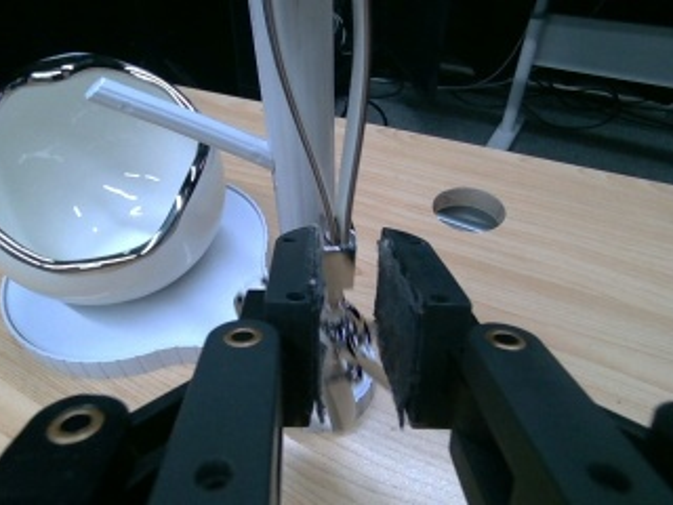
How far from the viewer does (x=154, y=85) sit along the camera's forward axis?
241mm

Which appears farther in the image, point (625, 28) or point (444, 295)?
point (625, 28)

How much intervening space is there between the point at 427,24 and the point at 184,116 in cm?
148.5

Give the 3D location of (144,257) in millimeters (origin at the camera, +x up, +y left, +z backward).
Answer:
(-2, 91, -210)

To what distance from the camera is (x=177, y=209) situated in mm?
213

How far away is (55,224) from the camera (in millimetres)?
259

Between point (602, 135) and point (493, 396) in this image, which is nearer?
point (493, 396)

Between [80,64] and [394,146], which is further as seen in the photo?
[394,146]

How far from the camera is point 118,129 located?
264mm

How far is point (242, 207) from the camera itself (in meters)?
0.320

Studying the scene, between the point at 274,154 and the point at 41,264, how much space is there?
14.9cm

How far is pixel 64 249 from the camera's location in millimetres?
257

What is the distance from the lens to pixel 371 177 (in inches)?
14.22

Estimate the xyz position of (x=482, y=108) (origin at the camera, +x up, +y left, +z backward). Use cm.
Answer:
(54.0, -54.3, -174.0)

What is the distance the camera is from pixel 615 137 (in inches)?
62.61

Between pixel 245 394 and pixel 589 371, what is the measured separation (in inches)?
9.04

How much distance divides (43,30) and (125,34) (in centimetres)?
24.9

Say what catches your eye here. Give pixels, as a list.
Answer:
- small shiny metal lever [341,348]
